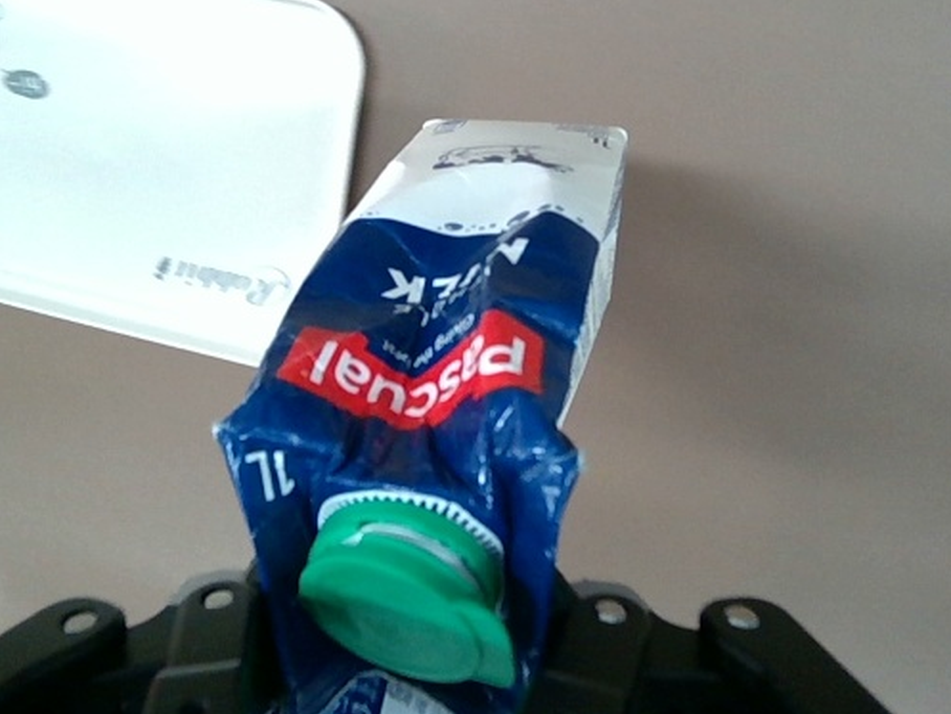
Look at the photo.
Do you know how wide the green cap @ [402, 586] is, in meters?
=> Around 0.030 m across.
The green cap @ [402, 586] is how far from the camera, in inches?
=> About 4.1 in from the camera.
